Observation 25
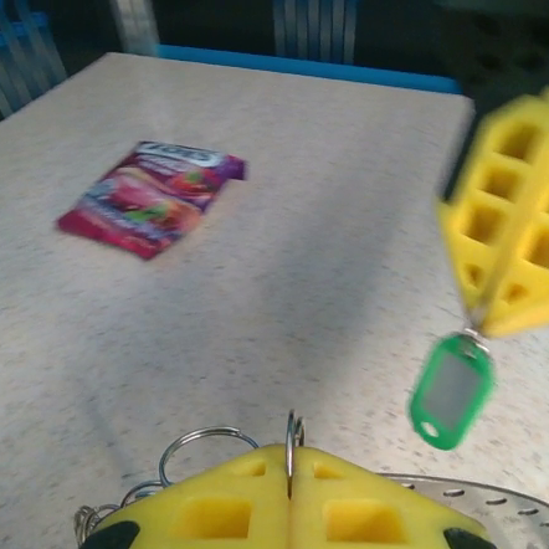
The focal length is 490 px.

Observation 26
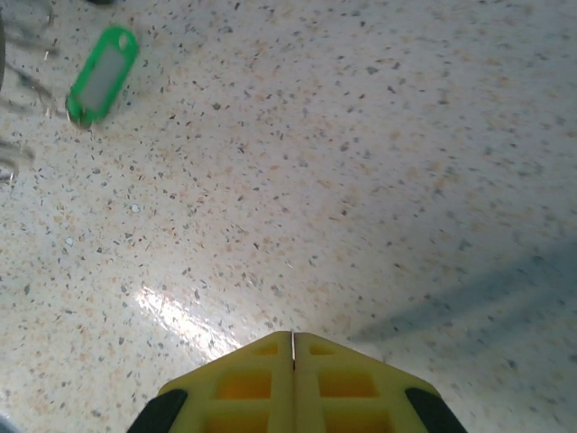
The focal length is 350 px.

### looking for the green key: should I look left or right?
left

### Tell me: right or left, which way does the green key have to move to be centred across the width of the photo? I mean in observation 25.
left

